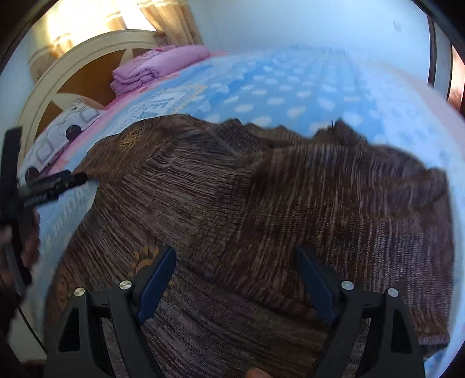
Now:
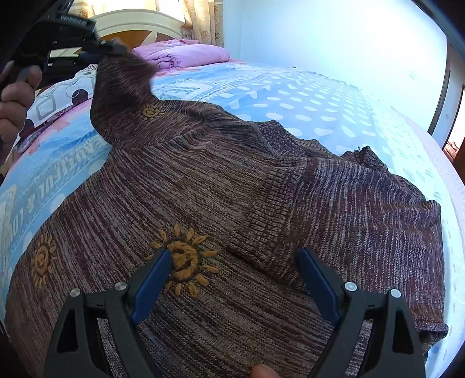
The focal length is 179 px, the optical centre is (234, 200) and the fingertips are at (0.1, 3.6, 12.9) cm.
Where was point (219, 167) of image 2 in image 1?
[182, 182]
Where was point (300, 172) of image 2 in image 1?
[250, 173]
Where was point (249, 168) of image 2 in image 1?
[207, 177]
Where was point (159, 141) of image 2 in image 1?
[134, 168]
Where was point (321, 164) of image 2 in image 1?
[277, 157]
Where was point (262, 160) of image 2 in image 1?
[221, 164]
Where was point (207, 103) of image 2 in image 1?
[176, 114]
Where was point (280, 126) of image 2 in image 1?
[237, 123]
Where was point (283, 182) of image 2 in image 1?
[234, 188]
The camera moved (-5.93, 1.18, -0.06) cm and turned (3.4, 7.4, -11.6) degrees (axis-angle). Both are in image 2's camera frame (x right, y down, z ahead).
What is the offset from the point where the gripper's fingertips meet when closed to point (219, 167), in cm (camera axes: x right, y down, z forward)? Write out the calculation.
Same point in image 1: (182, 182)
Lens distortion: small
With the camera's turn undone = (182, 182) rotated by (-3.4, -7.4, 11.6) degrees = (160, 179)
Shift in x = 160 - 219 = -59 px
Pixels from centre = 160 - 234 = -74 px
Depth = (focal length * move right - pixels from centre * move ahead) / shift = (179 * (-5.93) - (-74) * (-0.06)) / (-59) = (-1061.47 - 4.44) / (-59) = -1065.91 / (-59) = 18.1 cm
Right of the camera = (x - centre x) * depth / focal length = (219 - 234) * 18.1 / 179 = -1.5 cm
Down from the camera = (y - centre y) * depth / focal length = (167 - 200) * 18.1 / 179 = -3.3 cm
Offset = (right, down, depth) - fingertips = (-1.5, -3.3, 18.1) - (0.1, 3.6, 12.9) = (-1.6, -6.9, 5.2) cm
Between the fingers? no
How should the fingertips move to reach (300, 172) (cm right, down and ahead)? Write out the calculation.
Same point in image 1: (250, 173)
Lens distortion: small
With the camera's turn undone = (250, 173) rotated by (-3.4, -7.4, 11.6) degrees = (231, 185)
Shift in x = 231 - 300 = -69 px
Pixels from centre = 231 - 234 = -3 px
Depth = (focal length * move right - pixels from centre * move ahead) / shift = (179 * (-5.93) - (-3) * (-0.06)) / (-69) = (-1061.47 - 0.18) / (-69) = -1061.65 / (-69) = 15.4 cm
Right of the camera ≈ 6.0 cm
Down from the camera ≈ -2.5 cm
Offset = (right, down, depth) - fingertips = (6.0, -2.5, 15.4) - (0.1, 3.6, 12.9) = (5.9, -6.1, 2.5) cm
Between the fingers? no
